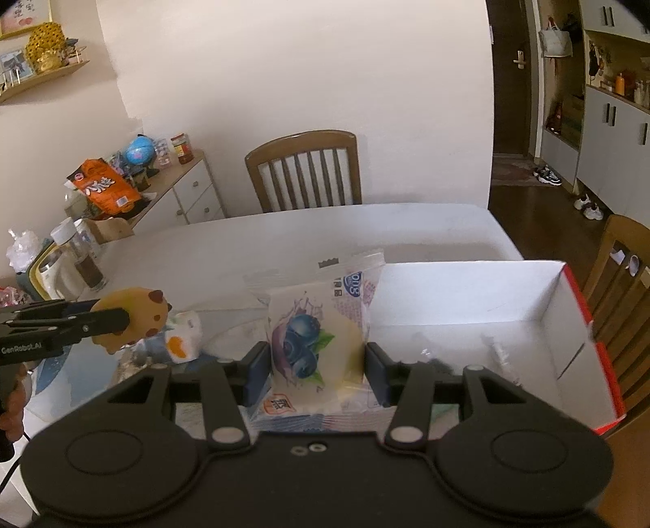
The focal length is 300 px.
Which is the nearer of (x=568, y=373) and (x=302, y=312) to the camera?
(x=302, y=312)

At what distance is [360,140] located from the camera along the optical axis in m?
1.163

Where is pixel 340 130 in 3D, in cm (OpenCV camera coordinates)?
(9.0, -60.8, 113.9)

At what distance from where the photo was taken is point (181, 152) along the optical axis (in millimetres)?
1176

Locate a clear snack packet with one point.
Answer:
(321, 337)

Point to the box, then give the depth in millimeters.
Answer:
(568, 325), 267 millimeters

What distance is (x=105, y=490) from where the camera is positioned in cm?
3.1

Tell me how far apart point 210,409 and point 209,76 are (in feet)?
4.442

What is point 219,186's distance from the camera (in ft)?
4.497

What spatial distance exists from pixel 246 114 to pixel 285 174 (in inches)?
12.66

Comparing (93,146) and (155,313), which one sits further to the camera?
(93,146)

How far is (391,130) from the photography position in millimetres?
1115

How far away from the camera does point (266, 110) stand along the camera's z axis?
3.630 ft

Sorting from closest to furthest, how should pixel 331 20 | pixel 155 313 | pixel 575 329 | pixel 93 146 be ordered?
pixel 155 313 < pixel 575 329 < pixel 331 20 < pixel 93 146

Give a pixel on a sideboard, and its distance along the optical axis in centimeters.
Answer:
[182,191], 110.6 centimeters

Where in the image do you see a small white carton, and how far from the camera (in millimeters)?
(182,337), 417 millimeters

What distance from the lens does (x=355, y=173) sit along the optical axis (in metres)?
1.203

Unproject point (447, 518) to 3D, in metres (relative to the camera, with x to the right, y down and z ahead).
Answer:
(0.020, 0.038, 0.033)

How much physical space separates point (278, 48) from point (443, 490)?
129.0 centimetres

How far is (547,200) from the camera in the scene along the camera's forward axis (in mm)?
1854

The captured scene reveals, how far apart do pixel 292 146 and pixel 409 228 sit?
76.4 cm
